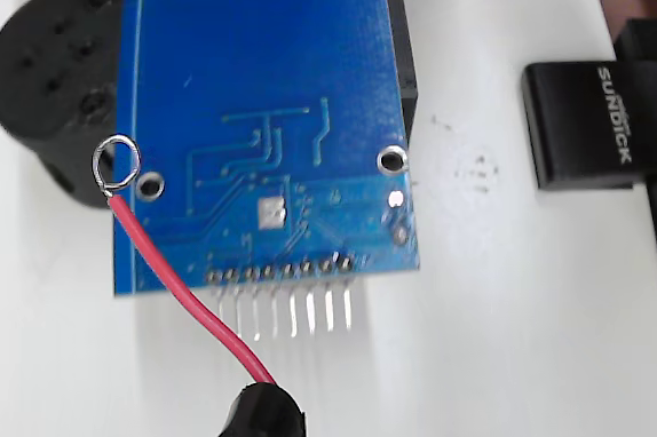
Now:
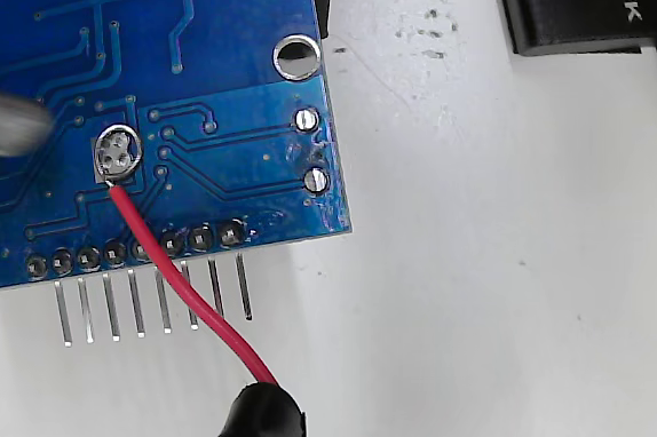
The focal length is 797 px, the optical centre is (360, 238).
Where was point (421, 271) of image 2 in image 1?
[465, 343]
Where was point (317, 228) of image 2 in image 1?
[399, 265]
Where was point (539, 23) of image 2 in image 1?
[555, 163]
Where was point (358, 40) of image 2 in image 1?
[427, 177]
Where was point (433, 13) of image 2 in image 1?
[481, 159]
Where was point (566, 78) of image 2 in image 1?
[576, 208]
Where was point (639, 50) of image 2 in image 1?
[631, 187]
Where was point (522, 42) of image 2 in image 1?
[543, 180]
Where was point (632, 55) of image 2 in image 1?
[626, 190]
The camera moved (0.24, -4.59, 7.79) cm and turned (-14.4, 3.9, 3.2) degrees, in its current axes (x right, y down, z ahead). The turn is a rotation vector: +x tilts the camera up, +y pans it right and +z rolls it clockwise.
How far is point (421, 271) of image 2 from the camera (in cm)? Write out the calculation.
Same point in image 1: (465, 343)
Lens distortion: small
Corrected for the turn = (465, 343) rotated by (14.4, -3.9, -3.2) degrees = (410, 137)
Parallax in y = 137 - 271 = -134 px
Pixels from centre = 137 - 238 = -101 px
Depth = (focal length * move down - pixels from centre * move ahead) / parallax = (797 * (-4.59) - (-101) * 7.79) / (-134) = (-3658.23 - (-786.79)) / (-134) = -2871.44 / (-134) = 21.4 cm
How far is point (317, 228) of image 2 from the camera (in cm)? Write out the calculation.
Same point in image 1: (399, 265)
Lens distortion: small
Corrected for the turn = (399, 265) rotated by (14.4, -3.9, -3.2) degrees = (341, 61)
Parallax in y = 61 - 228 = -167 px
Pixels from centre = 61 - 238 = -177 px
Depth = (focal length * move down - pixels from centre * move ahead) / parallax = (797 * (-4.59) - (-177) * 7.79) / (-167) = (-3658.23 - (-1378.83)) / (-167) = -2279.4 / (-167) = 13.6 cm
